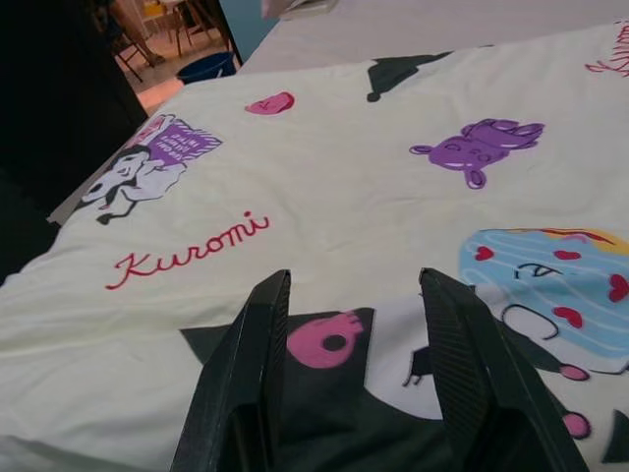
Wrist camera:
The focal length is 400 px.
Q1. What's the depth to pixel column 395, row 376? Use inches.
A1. 7.4 inches

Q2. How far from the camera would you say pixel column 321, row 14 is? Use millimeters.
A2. 1116 millimeters

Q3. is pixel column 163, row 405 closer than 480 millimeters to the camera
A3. yes

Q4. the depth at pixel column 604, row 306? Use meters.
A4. 0.200 meters

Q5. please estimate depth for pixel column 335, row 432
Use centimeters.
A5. 17.7 centimeters

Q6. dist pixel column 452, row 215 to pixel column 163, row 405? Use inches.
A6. 9.3 inches

